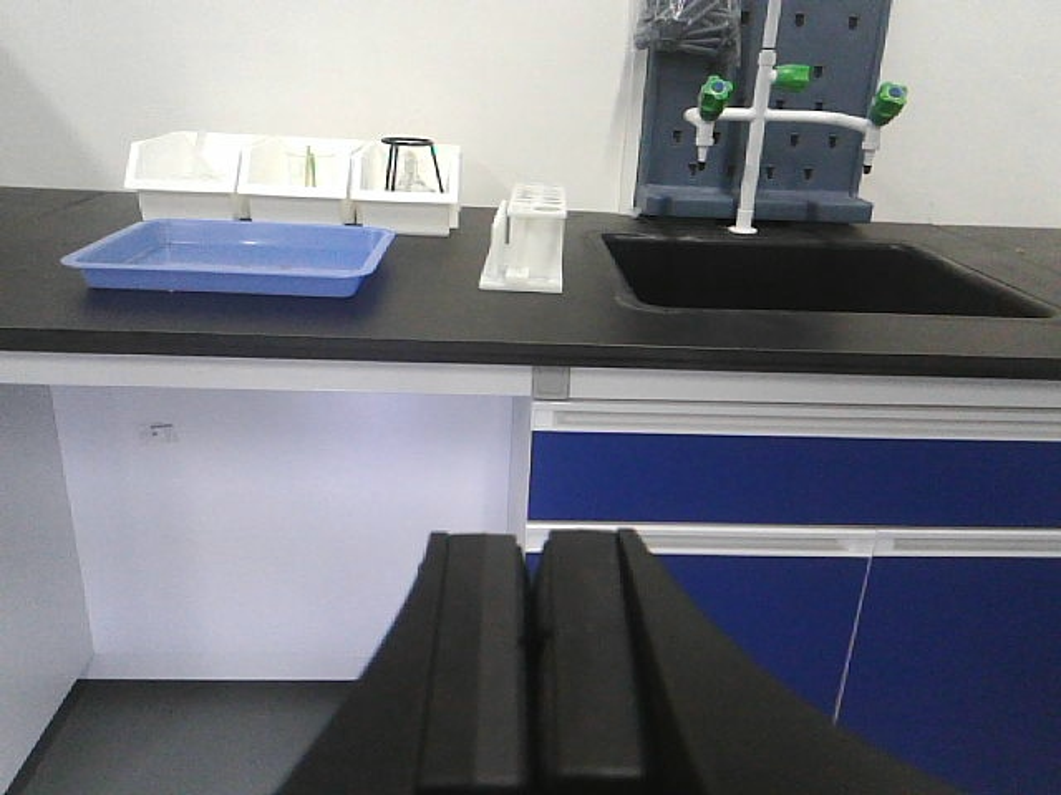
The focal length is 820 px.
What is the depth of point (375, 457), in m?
1.239
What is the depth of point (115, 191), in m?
1.460
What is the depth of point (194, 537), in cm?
127.0
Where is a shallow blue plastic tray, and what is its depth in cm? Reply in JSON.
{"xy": [216, 244], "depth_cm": 110.4}
